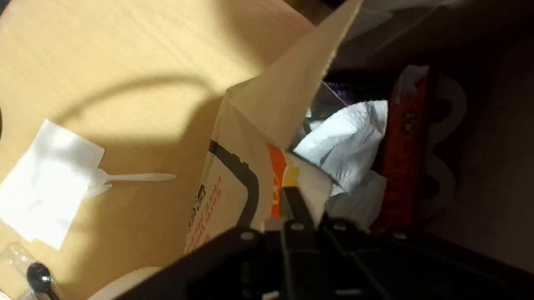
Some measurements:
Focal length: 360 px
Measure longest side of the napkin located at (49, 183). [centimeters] 18 cm
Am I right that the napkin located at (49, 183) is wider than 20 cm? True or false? false
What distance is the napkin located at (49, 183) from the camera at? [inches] 21 in
